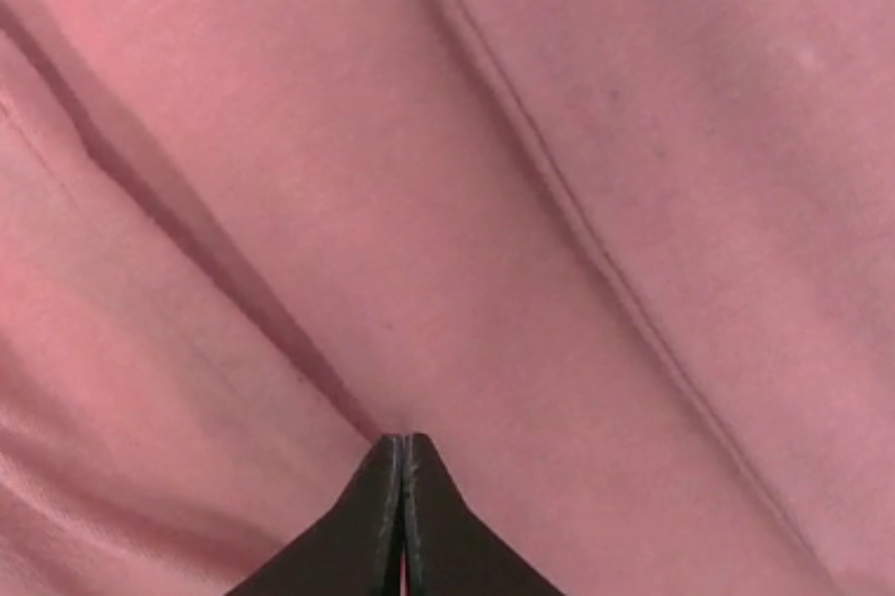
how far left-right is the cloth at x=663, y=133 relative to the hand
1: 38 millimetres left
2: 38 millimetres right

2

The cloth at x=663, y=133: still ahead of the fingertips after they advance 50 millimetres in the direction they face?
1: No
2: Yes

1

